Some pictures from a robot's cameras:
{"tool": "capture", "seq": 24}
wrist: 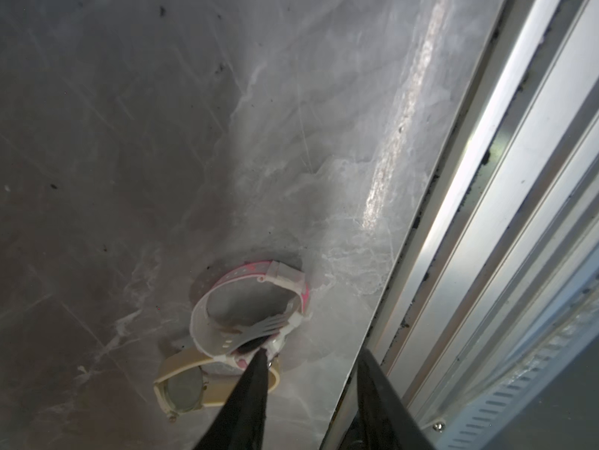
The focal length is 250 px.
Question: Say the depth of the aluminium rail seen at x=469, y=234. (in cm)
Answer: 12.9 centimetres

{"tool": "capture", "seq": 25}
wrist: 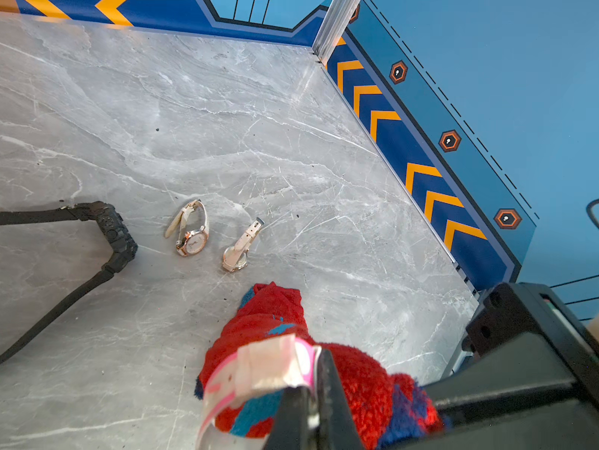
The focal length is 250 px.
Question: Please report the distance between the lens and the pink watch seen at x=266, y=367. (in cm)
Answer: 7.7 centimetres

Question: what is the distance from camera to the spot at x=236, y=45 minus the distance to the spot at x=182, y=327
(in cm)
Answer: 24.5 centimetres

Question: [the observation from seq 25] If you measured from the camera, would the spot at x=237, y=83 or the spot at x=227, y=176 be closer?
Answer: The spot at x=227, y=176

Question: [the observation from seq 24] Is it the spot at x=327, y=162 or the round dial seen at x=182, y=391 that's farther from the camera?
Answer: The round dial seen at x=182, y=391

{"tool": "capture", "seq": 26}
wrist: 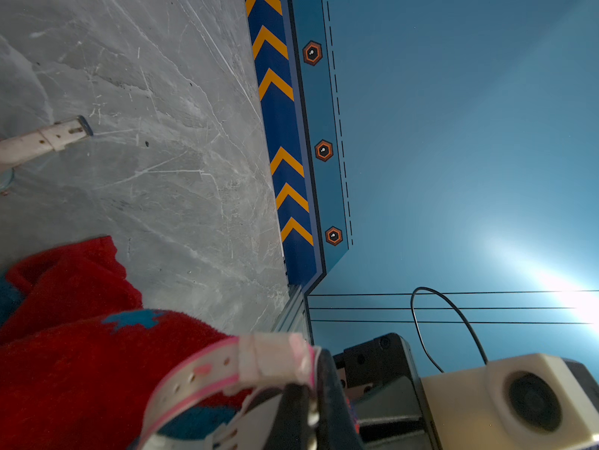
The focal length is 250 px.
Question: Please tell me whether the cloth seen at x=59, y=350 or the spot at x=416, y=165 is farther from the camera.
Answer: The spot at x=416, y=165

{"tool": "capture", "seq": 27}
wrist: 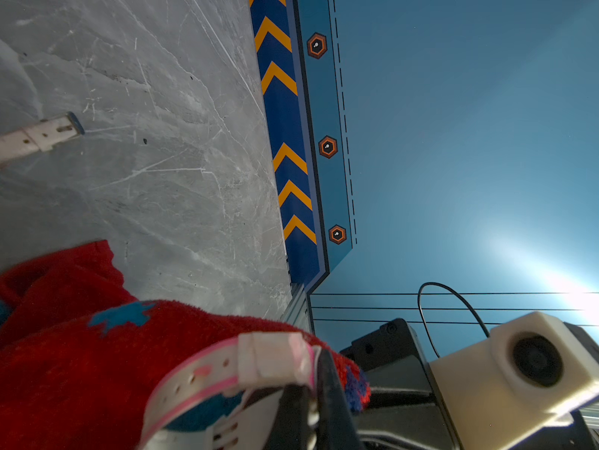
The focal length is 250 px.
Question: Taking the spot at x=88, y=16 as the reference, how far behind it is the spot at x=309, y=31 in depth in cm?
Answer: 32.6 centimetres

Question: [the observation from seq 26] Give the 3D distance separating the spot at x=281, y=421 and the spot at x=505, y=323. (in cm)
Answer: 71.2 centimetres

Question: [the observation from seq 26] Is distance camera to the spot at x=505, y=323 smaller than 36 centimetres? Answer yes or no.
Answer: No

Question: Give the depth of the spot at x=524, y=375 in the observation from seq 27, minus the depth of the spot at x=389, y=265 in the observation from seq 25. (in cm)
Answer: -33.2 centimetres

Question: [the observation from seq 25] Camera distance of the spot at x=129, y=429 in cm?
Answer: 23.2 centimetres

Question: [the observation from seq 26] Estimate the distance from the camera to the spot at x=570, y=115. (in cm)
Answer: 43.9 centimetres

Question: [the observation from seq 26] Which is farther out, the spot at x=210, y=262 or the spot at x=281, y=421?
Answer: The spot at x=210, y=262

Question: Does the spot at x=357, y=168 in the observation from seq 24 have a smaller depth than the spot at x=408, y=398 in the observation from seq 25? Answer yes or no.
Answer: No

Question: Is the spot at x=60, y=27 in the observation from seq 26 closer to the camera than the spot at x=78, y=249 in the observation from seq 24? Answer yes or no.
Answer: No

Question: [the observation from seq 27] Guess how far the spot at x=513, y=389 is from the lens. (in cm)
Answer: 12.0 centimetres

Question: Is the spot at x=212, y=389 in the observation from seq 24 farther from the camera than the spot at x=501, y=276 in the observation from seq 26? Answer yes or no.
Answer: No

